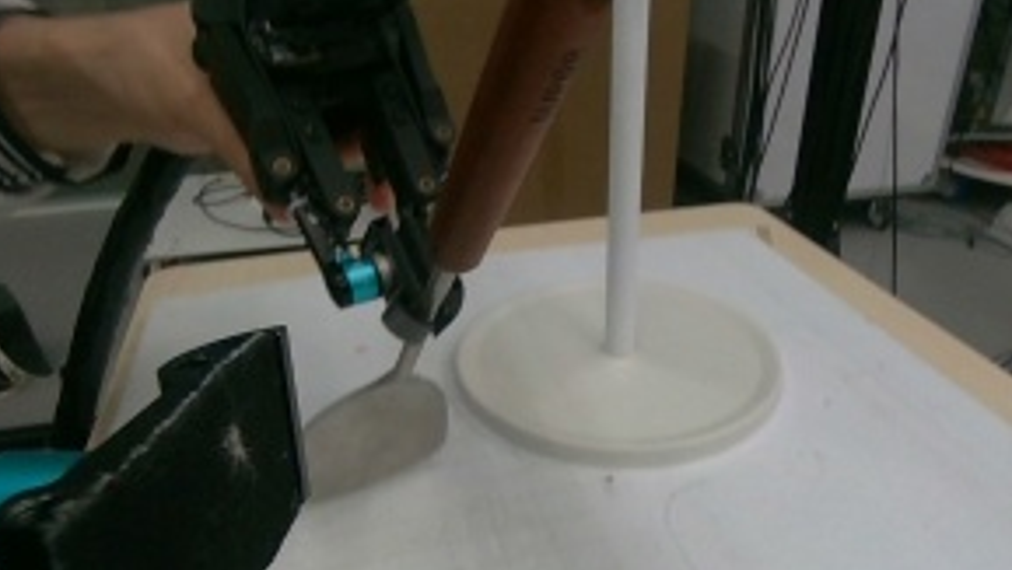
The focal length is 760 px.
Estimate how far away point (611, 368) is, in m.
0.48
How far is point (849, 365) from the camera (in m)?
0.51
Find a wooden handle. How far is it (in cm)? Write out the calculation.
Pixel: (551, 19)
Endpoints: (486, 63), (561, 94)
Size in the image = √((561 − 486)² + (94 − 63)²) = 81 px
Physical size ≈ 1.6 cm
Depth = focal length × physical size / size in the image = 760 × 1.6 / 81 = 15.0 cm
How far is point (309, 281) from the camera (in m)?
0.61
